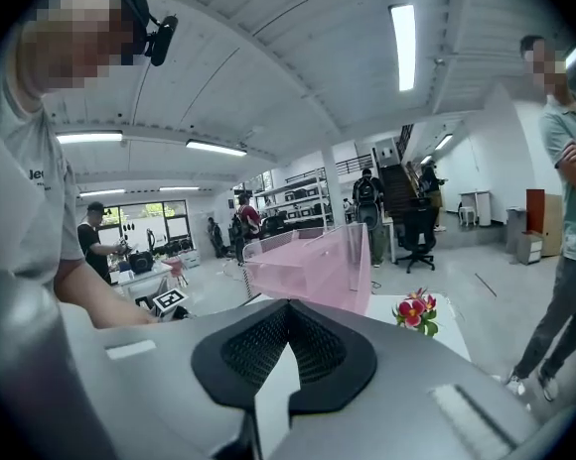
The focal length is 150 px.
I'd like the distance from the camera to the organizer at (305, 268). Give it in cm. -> 34
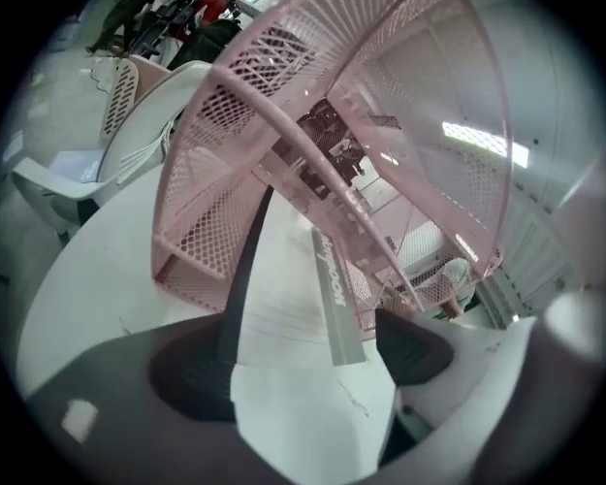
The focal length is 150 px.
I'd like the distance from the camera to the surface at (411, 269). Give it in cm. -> 368
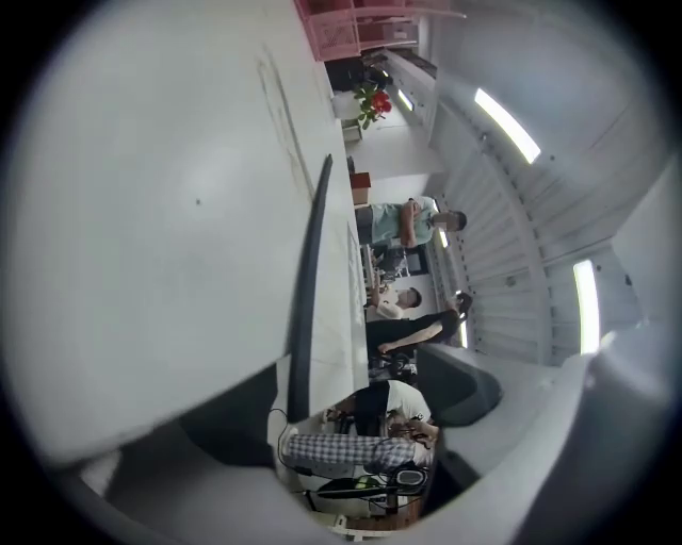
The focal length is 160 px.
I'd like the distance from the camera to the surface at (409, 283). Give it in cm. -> 462
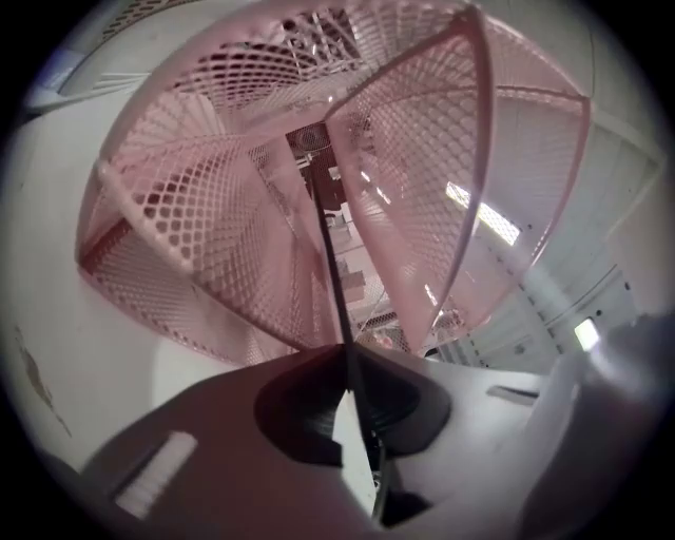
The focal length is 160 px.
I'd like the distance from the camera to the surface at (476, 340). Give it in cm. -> 248
